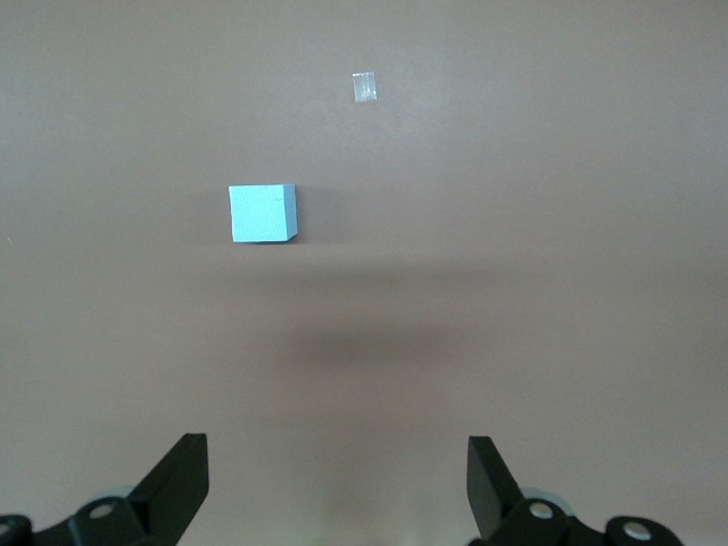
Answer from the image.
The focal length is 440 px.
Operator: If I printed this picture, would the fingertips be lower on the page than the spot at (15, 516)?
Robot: No.
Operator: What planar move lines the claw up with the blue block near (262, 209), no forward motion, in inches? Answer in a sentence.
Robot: To center the blue block near (262, 209) on the tool axis, the gripper moves 4.0 in to the left and 4.2 in up.
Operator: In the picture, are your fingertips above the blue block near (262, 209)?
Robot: No.
